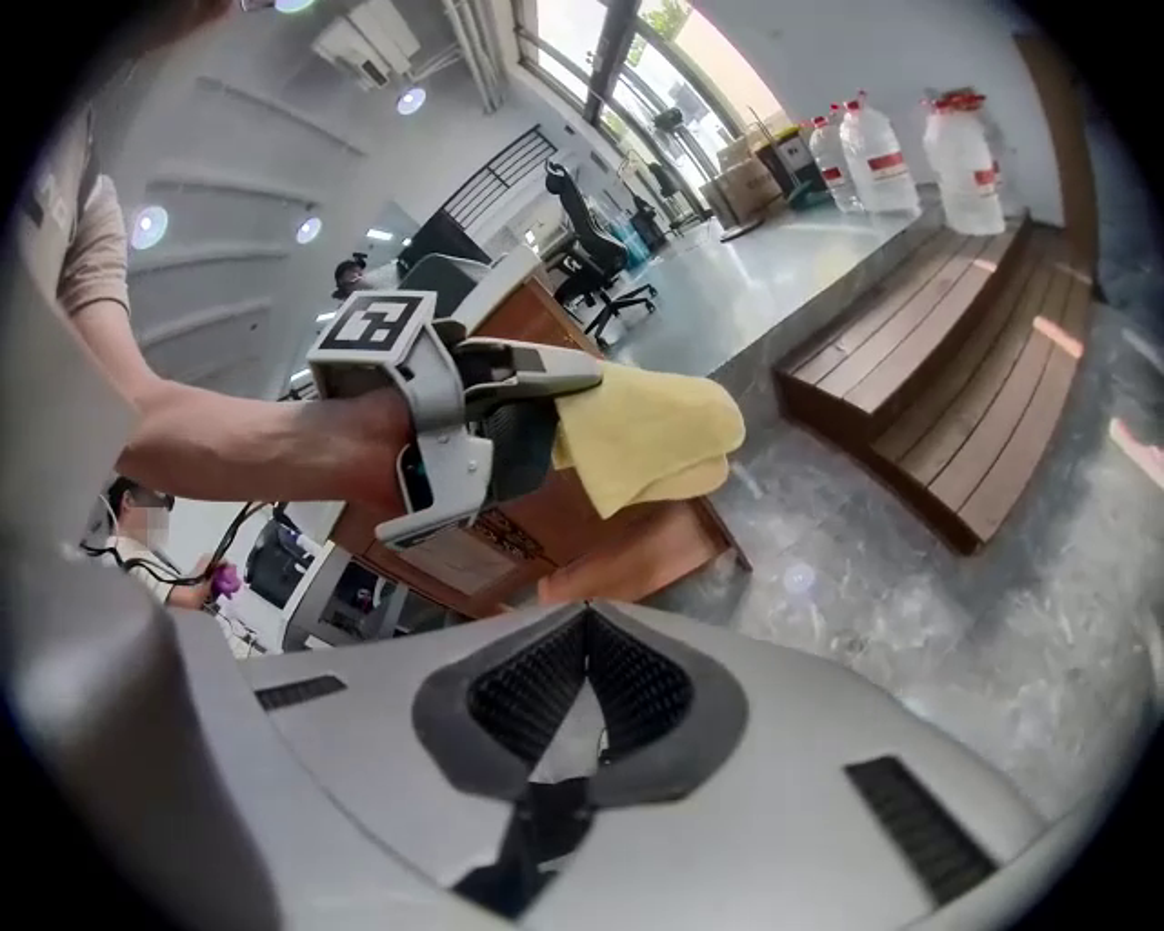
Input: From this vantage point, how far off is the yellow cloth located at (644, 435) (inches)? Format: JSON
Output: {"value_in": 8.1}
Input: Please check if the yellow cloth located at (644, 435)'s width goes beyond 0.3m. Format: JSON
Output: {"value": false}
